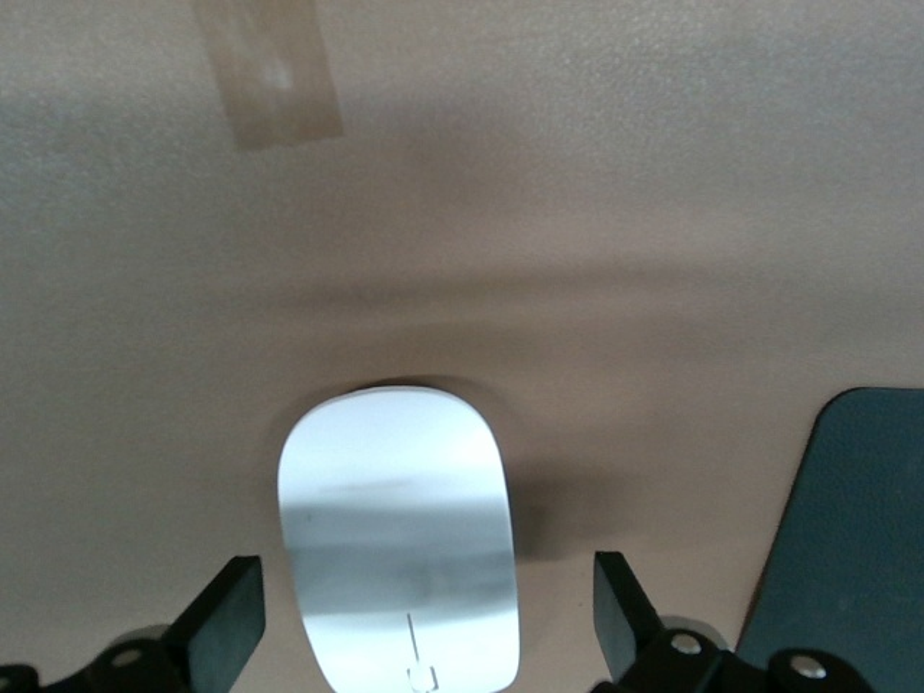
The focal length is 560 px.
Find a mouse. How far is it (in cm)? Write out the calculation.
Position in the image: (396, 504)
Edges: (288, 553), (511, 531)
Size in pixels = √((511 − 288)² + (553 − 531)²) = 224 px
Physical size ≈ 6.1 cm
Depth = focal length × physical size ÷ size in pixels = 560 × 6.1 ÷ 224 = 15.2 cm
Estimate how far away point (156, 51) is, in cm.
11.5
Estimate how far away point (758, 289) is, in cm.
14.2
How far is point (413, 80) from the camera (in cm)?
12.0
